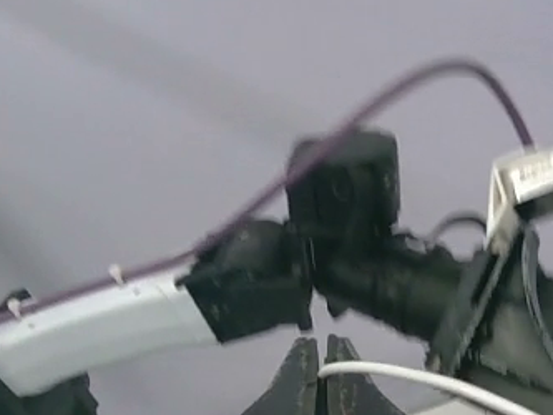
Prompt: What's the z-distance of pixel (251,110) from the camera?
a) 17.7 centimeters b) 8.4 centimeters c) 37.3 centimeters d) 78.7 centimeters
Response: d

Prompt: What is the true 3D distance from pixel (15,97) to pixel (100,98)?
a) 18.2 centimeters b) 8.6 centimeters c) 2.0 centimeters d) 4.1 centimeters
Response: b

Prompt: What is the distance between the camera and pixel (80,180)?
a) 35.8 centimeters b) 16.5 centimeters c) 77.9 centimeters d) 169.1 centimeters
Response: c

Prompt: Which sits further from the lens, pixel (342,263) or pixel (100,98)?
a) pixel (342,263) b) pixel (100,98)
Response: b

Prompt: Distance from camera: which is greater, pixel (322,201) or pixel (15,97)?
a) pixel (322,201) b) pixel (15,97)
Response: b

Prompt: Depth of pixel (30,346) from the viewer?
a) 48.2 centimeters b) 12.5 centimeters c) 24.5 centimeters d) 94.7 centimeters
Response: a

